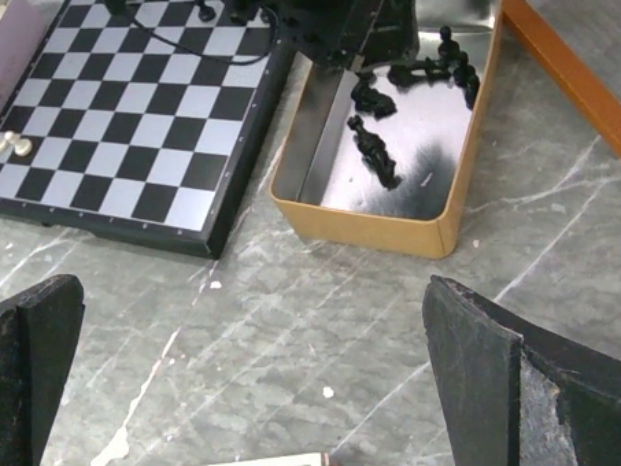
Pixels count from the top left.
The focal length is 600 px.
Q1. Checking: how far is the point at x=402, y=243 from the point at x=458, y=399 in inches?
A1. 10.1 inches

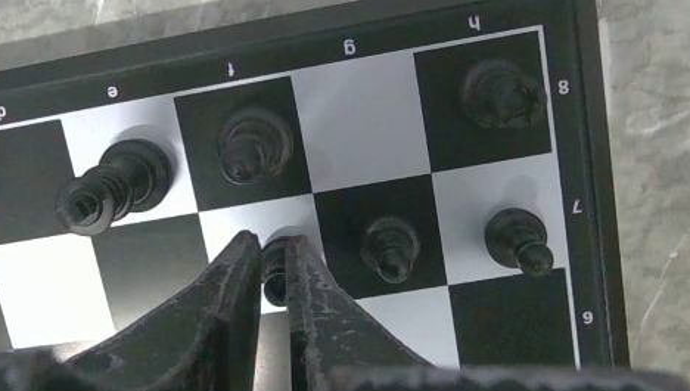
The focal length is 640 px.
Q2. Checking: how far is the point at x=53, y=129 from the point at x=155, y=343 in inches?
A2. 4.2 inches

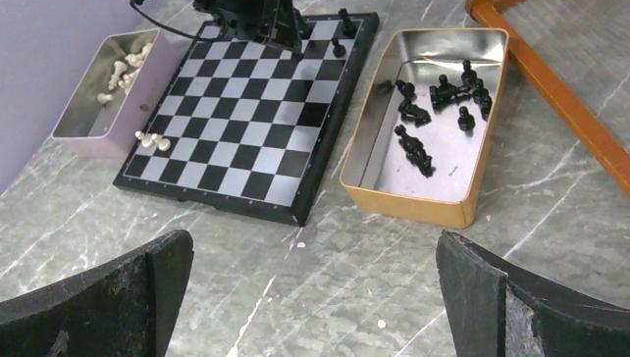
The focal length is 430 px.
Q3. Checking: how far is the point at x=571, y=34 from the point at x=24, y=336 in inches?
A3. 19.7 inches

